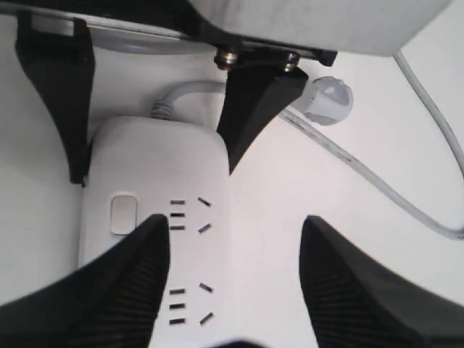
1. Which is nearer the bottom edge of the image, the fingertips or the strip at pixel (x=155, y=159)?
the fingertips
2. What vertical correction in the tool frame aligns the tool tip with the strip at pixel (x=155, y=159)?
up by 1.0 cm
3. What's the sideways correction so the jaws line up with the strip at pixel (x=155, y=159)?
left by 3.9 cm
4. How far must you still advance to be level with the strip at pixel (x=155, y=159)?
6.8 cm
